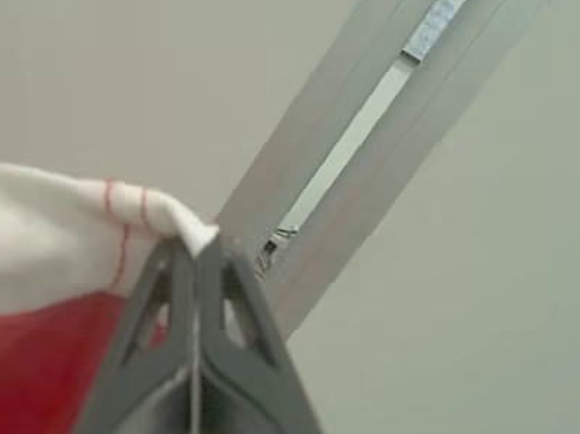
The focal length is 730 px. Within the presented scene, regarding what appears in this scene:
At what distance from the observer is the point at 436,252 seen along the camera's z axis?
1.504 ft

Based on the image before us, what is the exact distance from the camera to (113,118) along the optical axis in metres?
0.446

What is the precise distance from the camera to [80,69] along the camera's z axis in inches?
17.30

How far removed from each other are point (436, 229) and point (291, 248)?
0.087 meters

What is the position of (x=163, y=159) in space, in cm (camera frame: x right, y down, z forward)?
(-7.9, -3.7, 45.1)

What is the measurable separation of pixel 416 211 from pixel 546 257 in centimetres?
7.9

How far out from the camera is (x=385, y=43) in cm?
42.8

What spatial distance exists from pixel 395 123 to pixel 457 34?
6.0 cm

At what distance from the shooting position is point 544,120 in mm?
436

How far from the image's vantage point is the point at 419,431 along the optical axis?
48.9cm

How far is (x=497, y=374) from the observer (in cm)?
47.6

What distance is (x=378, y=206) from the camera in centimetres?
45.3

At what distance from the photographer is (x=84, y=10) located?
0.430 metres

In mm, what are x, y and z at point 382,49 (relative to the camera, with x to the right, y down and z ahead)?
(52, -97, 429)

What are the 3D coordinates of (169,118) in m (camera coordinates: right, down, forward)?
(-0.074, -0.062, 0.445)
